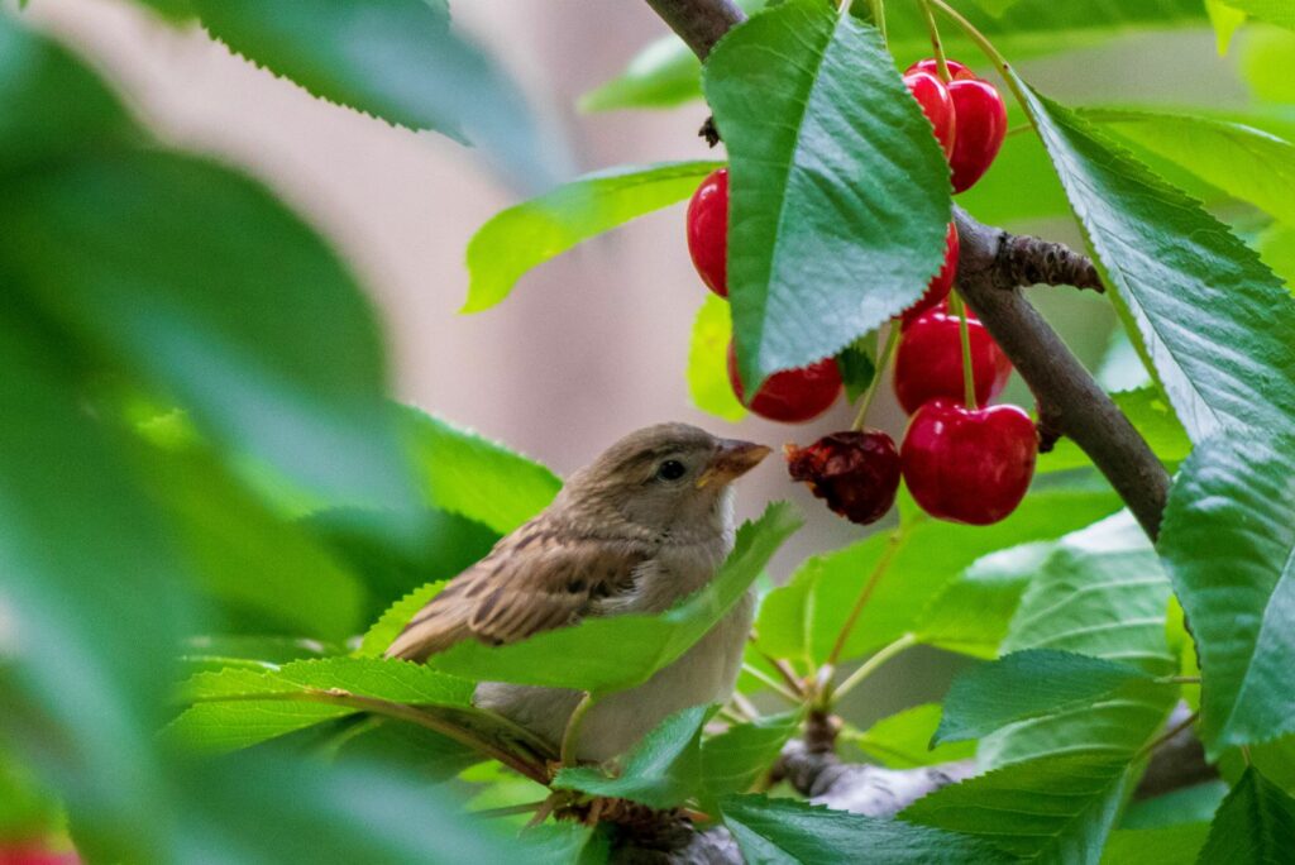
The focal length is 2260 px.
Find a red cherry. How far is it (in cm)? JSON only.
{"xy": [969, 460], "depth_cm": 39.7}
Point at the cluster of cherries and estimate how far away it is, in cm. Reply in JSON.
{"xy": [925, 355], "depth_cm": 42.8}
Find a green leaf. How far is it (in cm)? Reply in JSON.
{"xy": [631, 632], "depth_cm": 34.0}
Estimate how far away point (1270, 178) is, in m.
0.415
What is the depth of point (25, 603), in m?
0.208
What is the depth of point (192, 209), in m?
0.218
